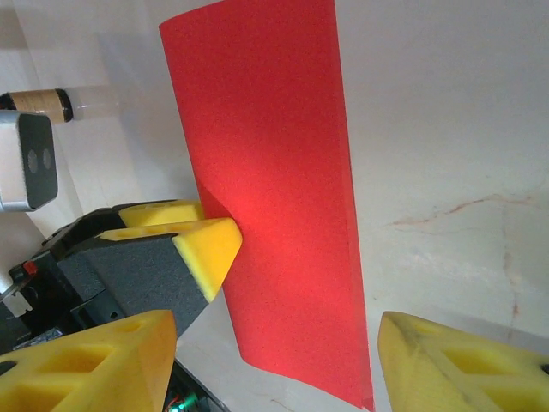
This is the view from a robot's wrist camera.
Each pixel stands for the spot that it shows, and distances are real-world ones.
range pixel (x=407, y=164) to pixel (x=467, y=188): 2 cm
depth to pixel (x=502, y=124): 9 cm
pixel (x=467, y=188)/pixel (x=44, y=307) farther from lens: pixel (x=44, y=307)
